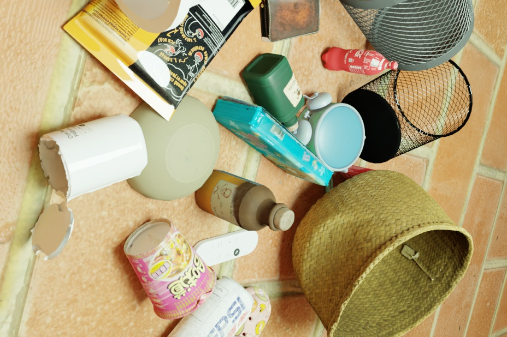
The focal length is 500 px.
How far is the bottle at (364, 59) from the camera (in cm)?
86.2
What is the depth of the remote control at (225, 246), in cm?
80.6
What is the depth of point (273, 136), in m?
0.764
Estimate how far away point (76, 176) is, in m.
0.528
